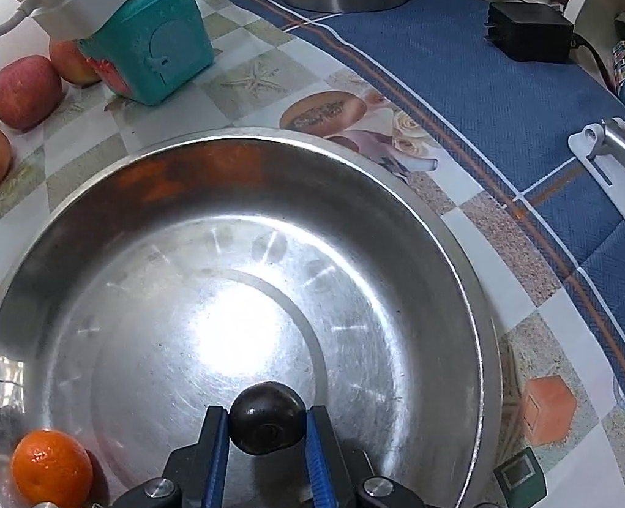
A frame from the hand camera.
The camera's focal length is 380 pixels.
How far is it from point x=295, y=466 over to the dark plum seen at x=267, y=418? 4.0 cm.
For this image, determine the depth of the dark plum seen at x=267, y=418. 10.9 cm.
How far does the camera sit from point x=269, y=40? 27.0 cm.
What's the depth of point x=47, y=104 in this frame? 27.0 cm.
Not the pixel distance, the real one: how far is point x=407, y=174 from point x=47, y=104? 32.0 cm.
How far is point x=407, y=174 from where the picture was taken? 18.9 cm.
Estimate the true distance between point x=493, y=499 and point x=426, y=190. 14.5 cm.
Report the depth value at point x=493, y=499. 11.4 cm.
